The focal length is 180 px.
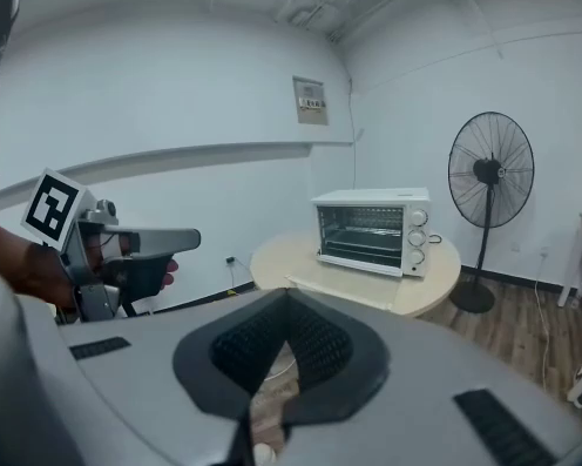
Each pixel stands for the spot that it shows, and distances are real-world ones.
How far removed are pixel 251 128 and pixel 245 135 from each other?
93 mm

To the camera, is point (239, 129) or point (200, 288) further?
point (200, 288)

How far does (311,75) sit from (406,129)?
1.257 meters

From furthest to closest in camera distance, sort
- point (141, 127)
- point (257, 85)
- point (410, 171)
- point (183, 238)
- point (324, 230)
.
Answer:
1. point (410, 171)
2. point (257, 85)
3. point (141, 127)
4. point (324, 230)
5. point (183, 238)

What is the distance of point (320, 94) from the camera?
5.619ft

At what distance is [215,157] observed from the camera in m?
1.449

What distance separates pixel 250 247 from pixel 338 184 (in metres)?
1.305

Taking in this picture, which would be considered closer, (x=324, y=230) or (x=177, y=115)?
(x=324, y=230)

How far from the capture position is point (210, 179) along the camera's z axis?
4.829ft

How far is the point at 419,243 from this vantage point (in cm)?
47.0

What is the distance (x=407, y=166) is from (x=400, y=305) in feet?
5.813

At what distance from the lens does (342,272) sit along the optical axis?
2.159 feet

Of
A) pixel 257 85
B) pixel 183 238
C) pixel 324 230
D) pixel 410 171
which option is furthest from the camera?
pixel 410 171

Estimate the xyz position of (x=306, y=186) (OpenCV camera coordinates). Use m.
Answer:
(0.185, -0.543, 1.995)

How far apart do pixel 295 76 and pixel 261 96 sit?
0.534 meters

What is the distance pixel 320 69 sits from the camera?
1.604m

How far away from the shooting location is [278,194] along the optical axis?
1.843 m

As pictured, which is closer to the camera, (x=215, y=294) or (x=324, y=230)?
(x=324, y=230)

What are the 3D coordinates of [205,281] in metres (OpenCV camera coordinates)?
(-0.823, 0.486, 1.636)

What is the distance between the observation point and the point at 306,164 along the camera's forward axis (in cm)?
194.5

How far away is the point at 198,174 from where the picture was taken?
1.414 meters

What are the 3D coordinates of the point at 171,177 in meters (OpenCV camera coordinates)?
(-1.031, -0.447, 1.303)

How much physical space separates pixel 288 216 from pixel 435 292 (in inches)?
63.54
